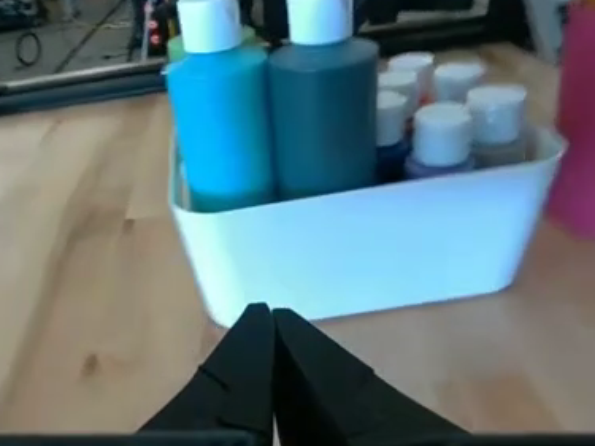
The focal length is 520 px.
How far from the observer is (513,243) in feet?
0.918

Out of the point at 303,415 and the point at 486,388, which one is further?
the point at 486,388

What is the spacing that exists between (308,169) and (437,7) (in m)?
0.717

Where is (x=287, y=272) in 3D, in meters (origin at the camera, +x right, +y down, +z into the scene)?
(-0.006, 0.025, 0.263)

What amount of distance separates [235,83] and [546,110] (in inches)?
13.87

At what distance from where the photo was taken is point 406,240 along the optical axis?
0.265 meters

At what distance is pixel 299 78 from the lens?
0.729ft

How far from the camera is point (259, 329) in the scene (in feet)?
0.302

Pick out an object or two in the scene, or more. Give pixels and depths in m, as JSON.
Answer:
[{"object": "bright blue bottle", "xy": [221, 107], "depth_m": 0.233}, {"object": "dark teal bottle", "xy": [326, 99], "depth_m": 0.226}]

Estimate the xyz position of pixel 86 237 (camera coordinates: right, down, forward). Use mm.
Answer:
(-161, 11, 374)

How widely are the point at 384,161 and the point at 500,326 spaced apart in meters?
0.101

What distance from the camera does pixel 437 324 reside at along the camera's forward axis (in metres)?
0.275

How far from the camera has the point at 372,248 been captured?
263 mm

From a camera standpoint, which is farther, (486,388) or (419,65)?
(419,65)

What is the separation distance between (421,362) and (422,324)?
0.087 feet

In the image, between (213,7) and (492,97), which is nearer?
(213,7)

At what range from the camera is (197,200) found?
0.856 ft

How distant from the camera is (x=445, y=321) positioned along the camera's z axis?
0.277 metres
